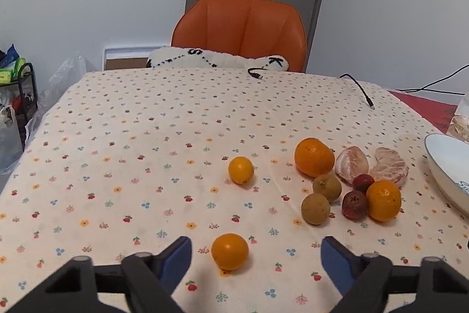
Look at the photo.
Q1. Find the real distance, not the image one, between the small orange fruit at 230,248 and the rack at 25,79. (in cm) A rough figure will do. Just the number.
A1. 182

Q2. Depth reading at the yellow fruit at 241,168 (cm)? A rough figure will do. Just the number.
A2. 26

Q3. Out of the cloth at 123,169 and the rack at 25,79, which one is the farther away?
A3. rack

